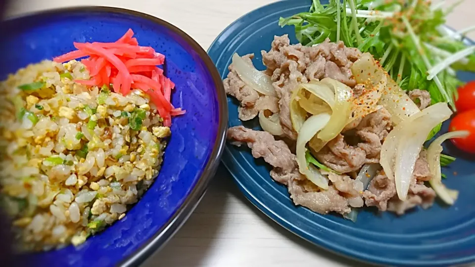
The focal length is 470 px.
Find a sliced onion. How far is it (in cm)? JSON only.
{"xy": [409, 145], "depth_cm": 27.7}
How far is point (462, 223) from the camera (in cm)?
26.3
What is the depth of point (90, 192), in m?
0.253
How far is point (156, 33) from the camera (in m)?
0.304
